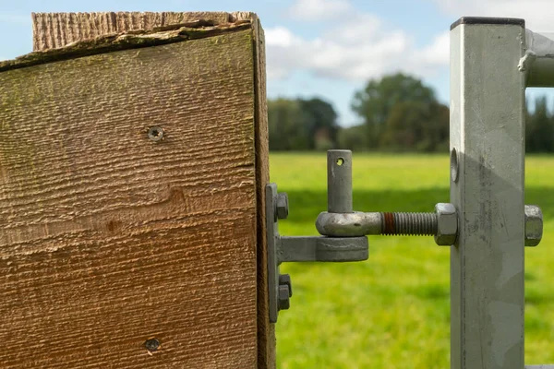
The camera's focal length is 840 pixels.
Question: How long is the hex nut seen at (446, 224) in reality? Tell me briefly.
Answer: Roughly 3.2 cm at its longest.

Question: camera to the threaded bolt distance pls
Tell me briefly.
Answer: Somewhere near 68.3 cm.

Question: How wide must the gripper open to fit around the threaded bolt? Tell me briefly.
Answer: About 1.7 cm across.

